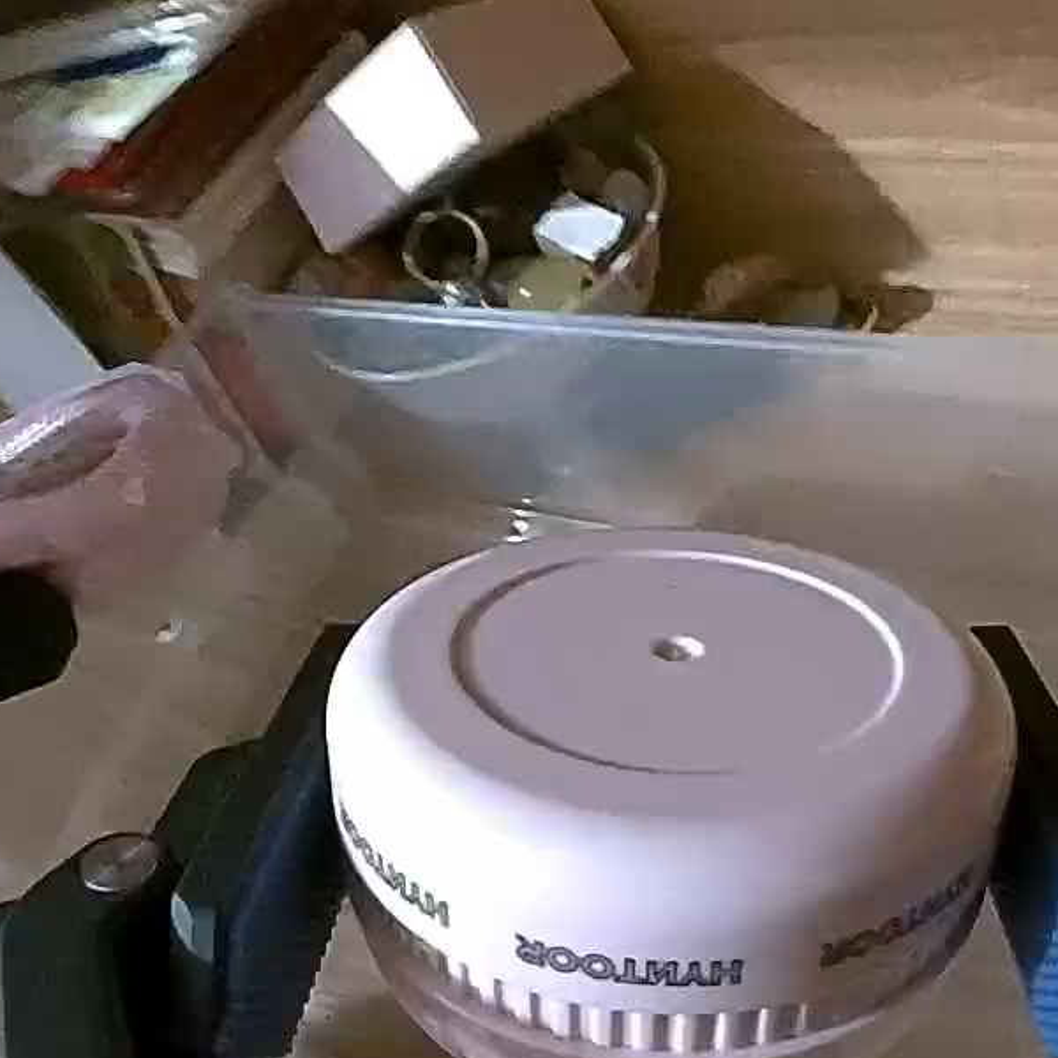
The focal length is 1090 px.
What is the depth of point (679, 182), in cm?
32.8
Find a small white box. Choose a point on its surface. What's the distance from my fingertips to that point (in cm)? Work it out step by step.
Where the fingertips would meet: at (668, 684), depth ≈ 12.9 cm
Small white box: at (466, 80), depth ≈ 24.6 cm
Ahead = object depth - fingertip depth = 24.6 - 12.9 = 11.7 cm
Right of the fingertips ≈ -4.6 cm
Down from the fingertips ≈ -10.8 cm
Distance = √(ahead² + right² + down²) = √(11.7² + (-4.6)² + (-10.8)²) = 16.6 cm
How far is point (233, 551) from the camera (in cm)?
28.5
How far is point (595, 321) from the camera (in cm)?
22.2
